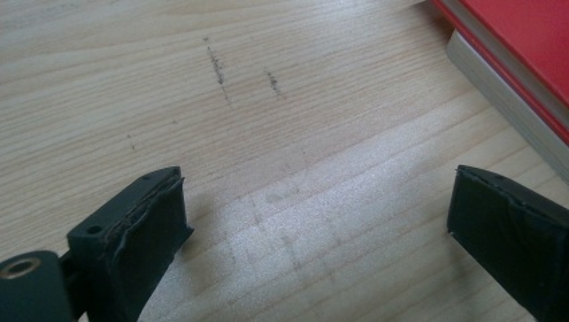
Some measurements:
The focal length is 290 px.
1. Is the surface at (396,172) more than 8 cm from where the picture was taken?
Yes
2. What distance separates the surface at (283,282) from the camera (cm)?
Roughly 9.6 cm from the viewpoint.
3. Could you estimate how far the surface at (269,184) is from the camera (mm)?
110 mm, roughly.
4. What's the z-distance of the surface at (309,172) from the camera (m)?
Maybe 0.111 m.
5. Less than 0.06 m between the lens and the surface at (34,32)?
No
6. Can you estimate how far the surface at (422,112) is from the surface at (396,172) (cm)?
About 3.0 cm, straight-line.
